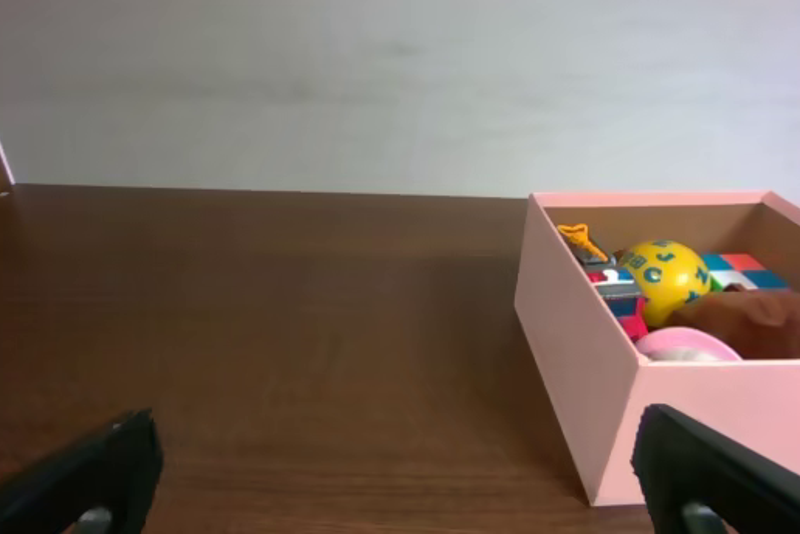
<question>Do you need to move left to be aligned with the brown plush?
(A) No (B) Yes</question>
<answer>(A) No</answer>
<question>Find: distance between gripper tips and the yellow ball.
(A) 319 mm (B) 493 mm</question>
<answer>(A) 319 mm</answer>
